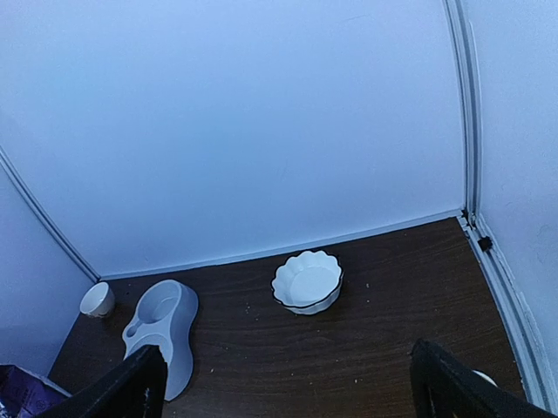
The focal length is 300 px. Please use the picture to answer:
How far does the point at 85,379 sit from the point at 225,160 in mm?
651

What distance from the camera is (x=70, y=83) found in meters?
0.513

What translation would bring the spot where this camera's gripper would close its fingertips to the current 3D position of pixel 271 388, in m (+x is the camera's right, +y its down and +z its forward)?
(-0.021, 0.245, 0.333)

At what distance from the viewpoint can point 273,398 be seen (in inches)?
16.10

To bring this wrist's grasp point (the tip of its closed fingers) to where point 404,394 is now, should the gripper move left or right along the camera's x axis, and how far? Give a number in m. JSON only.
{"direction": "right", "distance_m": 0.173}

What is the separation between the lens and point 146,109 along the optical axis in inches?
21.32

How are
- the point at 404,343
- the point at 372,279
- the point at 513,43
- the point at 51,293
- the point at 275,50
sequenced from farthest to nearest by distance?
the point at 51,293, the point at 372,279, the point at 275,50, the point at 404,343, the point at 513,43

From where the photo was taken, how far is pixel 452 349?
359mm

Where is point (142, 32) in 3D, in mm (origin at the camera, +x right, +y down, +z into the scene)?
(-266, -329, 448)

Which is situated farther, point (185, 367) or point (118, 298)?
point (118, 298)

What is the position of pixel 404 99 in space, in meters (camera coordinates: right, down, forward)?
(0.217, -0.193, 0.478)

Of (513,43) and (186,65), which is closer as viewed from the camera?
(513,43)

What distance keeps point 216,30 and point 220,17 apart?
2.5cm

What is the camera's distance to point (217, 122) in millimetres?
546

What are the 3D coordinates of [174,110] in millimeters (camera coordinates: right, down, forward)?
(-215, -192, 539)

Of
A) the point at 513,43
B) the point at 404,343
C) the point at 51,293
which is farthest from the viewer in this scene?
the point at 51,293

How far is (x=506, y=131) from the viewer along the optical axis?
1.168 feet

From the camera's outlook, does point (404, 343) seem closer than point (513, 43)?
No

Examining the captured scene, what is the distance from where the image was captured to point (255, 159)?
0.586 meters

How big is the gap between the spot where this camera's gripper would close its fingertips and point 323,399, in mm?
381

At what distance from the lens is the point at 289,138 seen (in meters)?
0.552

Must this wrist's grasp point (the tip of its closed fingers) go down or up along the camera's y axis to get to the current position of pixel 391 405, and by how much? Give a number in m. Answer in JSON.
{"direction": "down", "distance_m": 0.229}

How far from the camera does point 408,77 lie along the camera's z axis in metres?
0.452

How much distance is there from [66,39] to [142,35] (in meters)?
0.210

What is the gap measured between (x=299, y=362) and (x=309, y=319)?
0.089 meters

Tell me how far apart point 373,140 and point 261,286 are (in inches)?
14.91

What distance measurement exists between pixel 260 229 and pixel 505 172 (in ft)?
1.727
